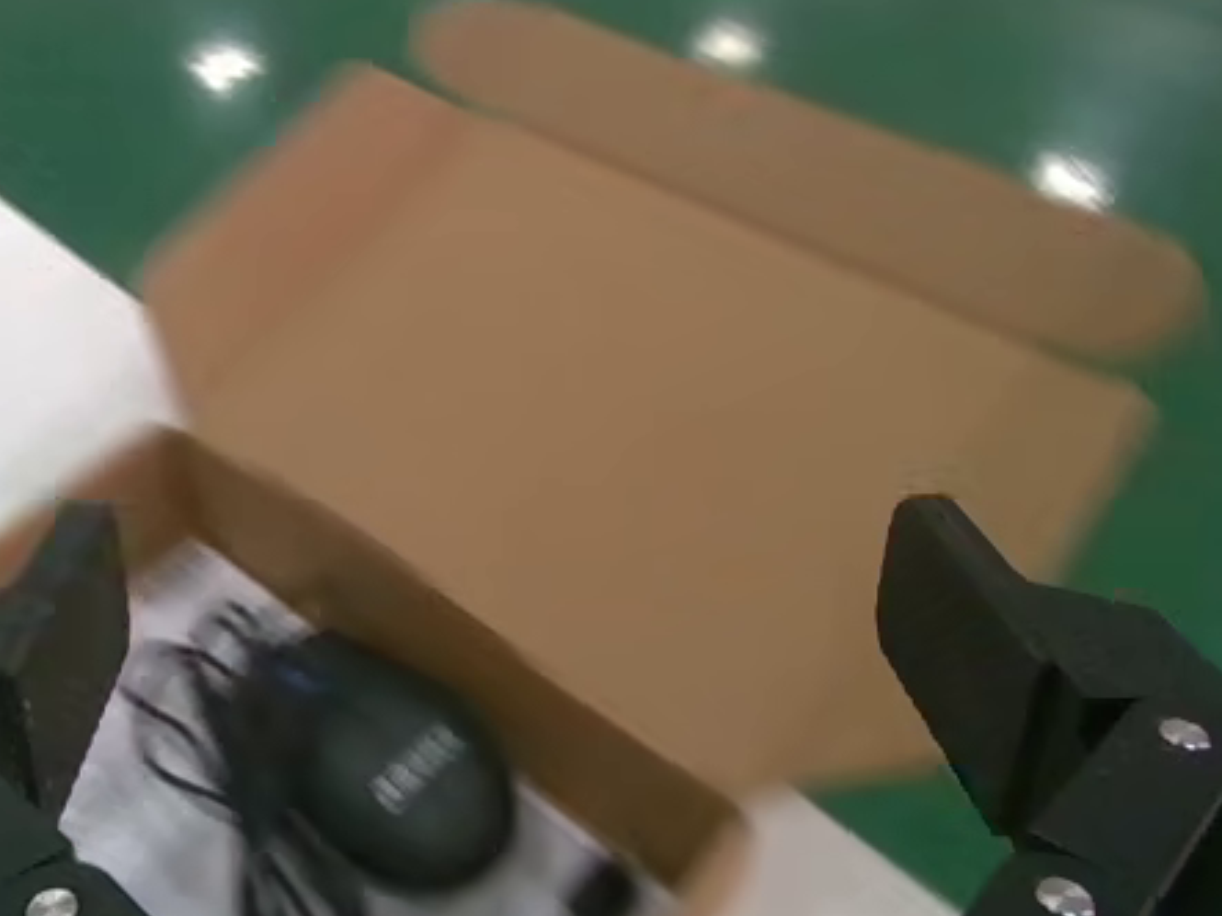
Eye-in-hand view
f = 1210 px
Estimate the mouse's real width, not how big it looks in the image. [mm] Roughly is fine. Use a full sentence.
A grasp on the mouse requires a jaw opening of about 56 mm.

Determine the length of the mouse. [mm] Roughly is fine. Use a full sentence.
The actual length of the mouse is close to 85 mm.

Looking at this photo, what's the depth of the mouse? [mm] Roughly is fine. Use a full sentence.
Seen from the camera, the mouse lies at a depth of 333 mm.

